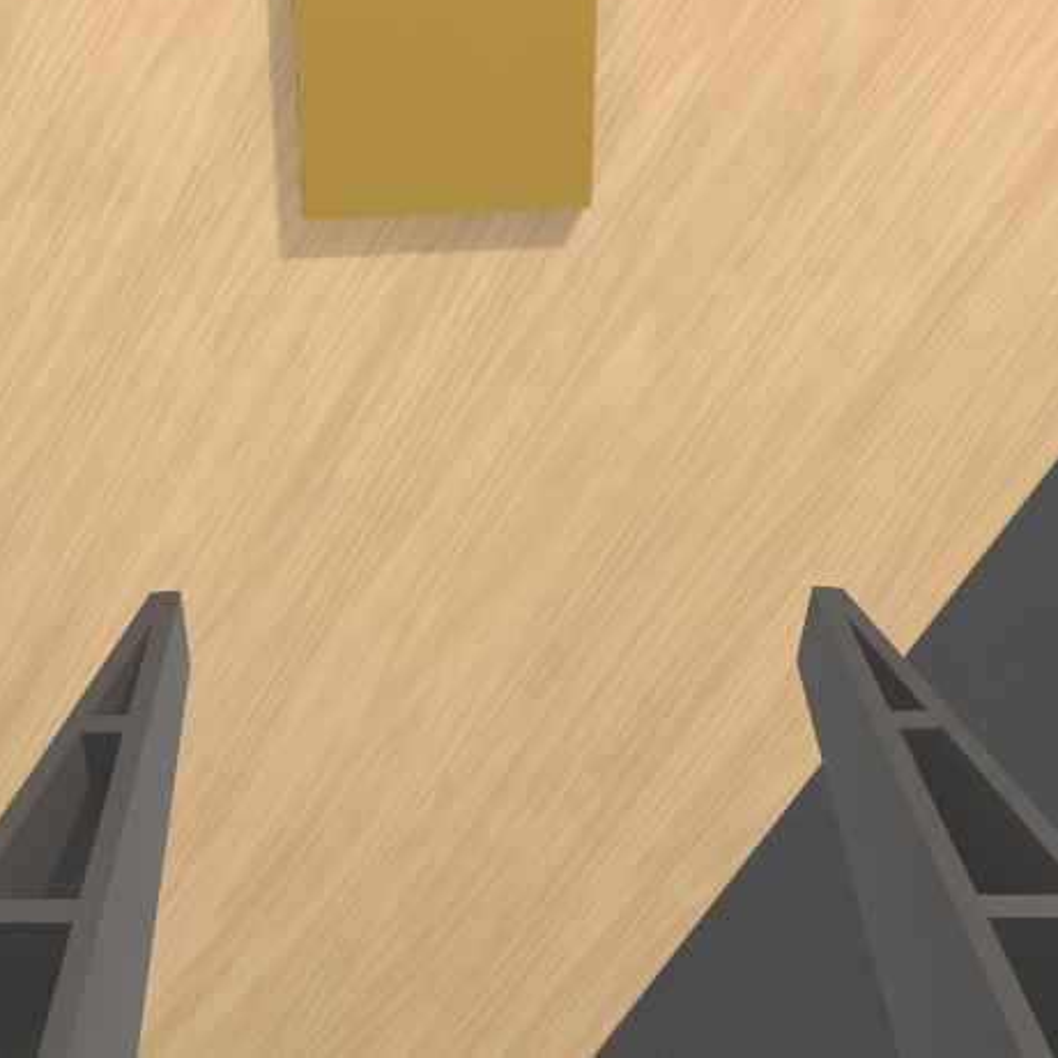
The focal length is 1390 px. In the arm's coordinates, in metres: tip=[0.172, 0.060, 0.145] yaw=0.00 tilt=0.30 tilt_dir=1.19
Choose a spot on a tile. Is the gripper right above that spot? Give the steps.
Tile: at (445, 56)
Spot straight below the gripper: (350, 236)
Gap right in the image ~ 0.025 m
Gap up in the image ~ 0.047 m
Image right, in the arm's axes = (cos(yaw), sin(yaw)) = (cos(0.00), sin(0.00)) = (1.000, 0.000)
Image up, in the arm's axes = (-sin(yaw), cos(yaw)) = (0.000, 1.000)
Move = gap right * image right + gap up * image up = 0.025 * (1.000, 0.000) + 0.047 * (0.000, 1.000) = (0.025, 0.047) m
Goal = tip + move = (0.172, 0.060) + (0.025, 0.047) = (0.197, 0.107) m
Length of the move = sqrt(0.025**2 + 0.047**2) = 0.053 m
Lined up (within 0.02 m)? 0.053 >= 0.02, so no
